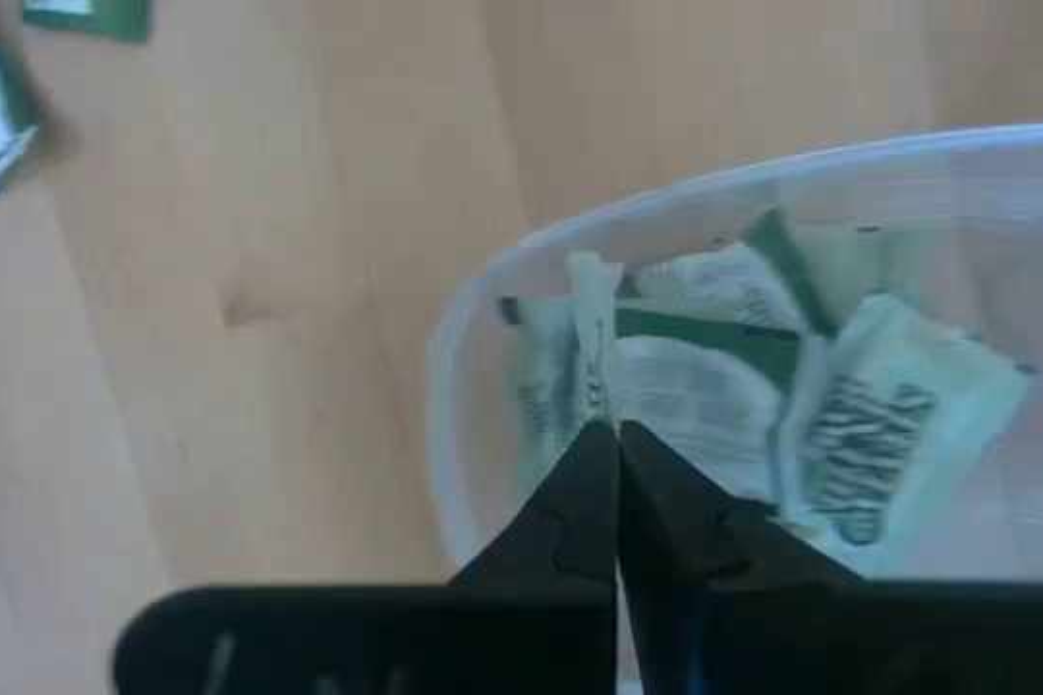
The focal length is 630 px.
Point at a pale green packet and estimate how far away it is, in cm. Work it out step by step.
Pixel: (924, 396)
Edge pixels: (822, 399), (958, 481)
Apparent size = sqrt((958 - 822)^2 + (481 - 399)^2) = 159 px
Real size ≈ 3.1 cm
Distance = focal length * real size / apparent size = 630 * 3.1 / 159 = 12.3 cm
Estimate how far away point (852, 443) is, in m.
0.120
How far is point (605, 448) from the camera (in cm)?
8.7
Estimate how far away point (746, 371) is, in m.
0.126
